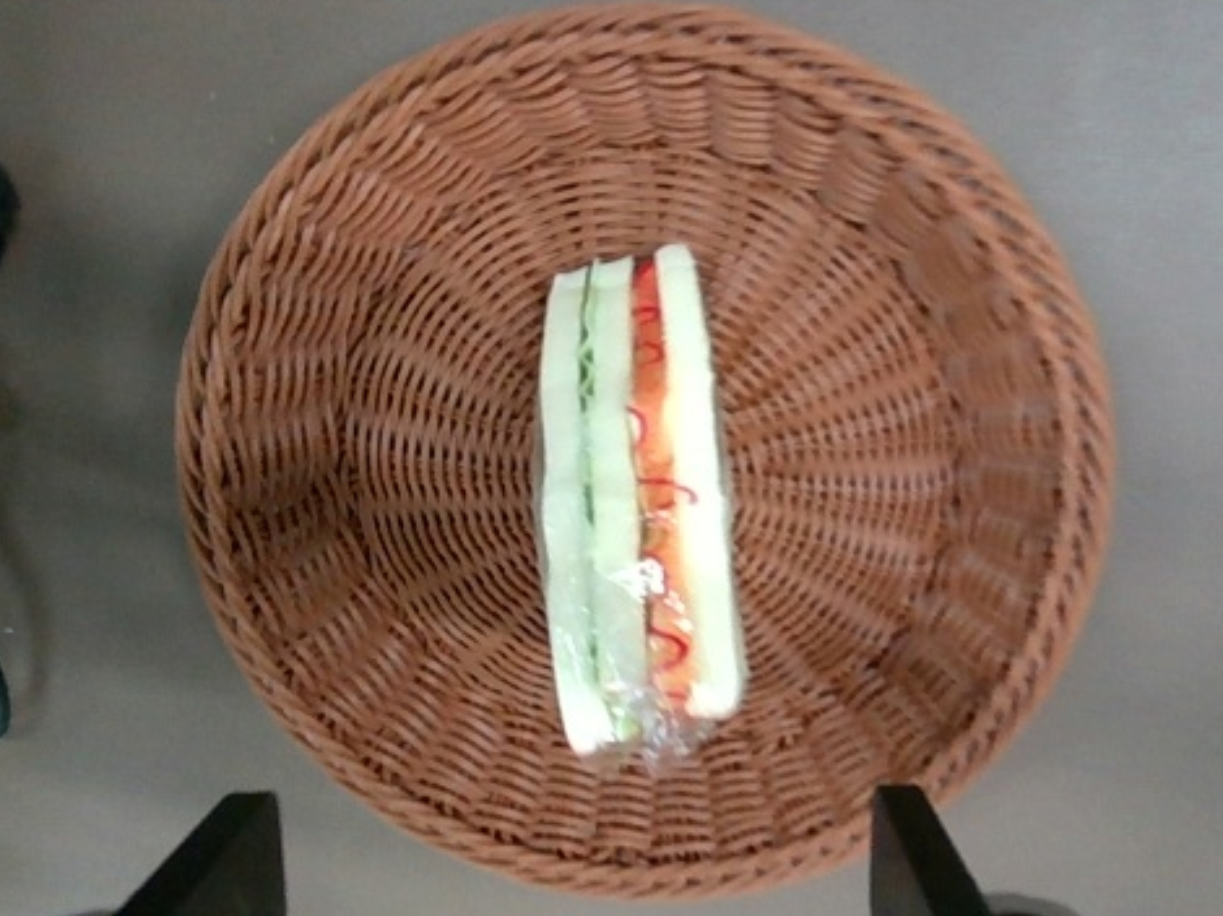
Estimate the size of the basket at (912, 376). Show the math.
Real size ≈ 28.7 cm
Edge pixels: (178, 450), (1109, 450)
Size in the image = 1109 − 178 = 931 px
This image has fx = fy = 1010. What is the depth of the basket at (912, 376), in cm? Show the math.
Depth = focal length × real size ÷ size in the image = 1010 × 28.7 ÷ 931 = 31.1 cm
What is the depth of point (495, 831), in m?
0.36
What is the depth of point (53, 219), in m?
0.35
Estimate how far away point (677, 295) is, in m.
0.30
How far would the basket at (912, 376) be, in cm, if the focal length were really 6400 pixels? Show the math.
Depth = focal length × real size ÷ size in the image = 6400 × 28.7 ÷ 931 = 197.3 cm
